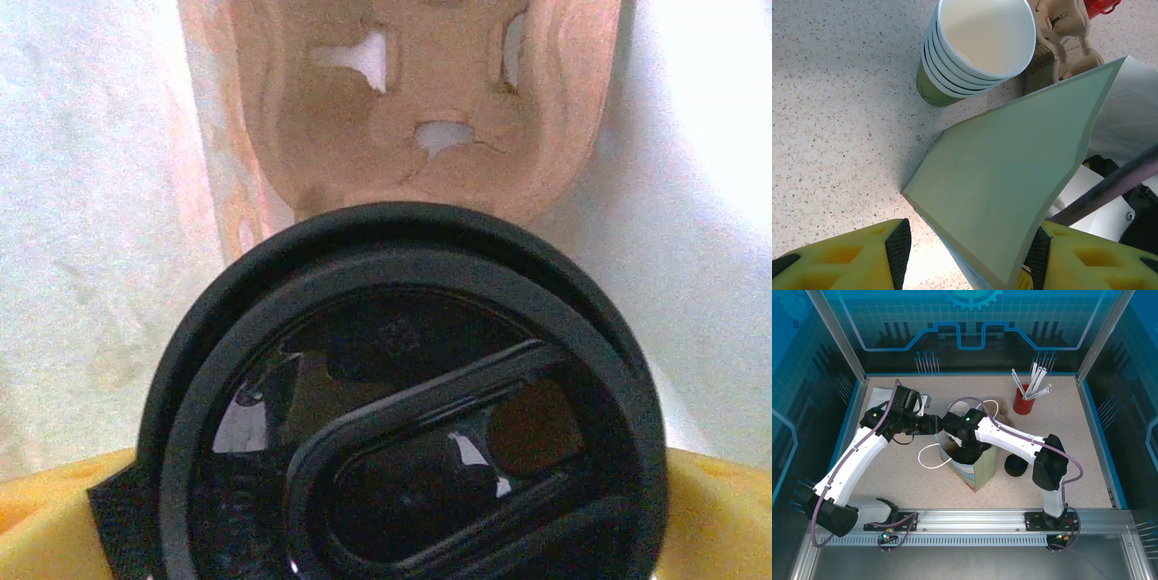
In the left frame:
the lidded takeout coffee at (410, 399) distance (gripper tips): 1.0 in
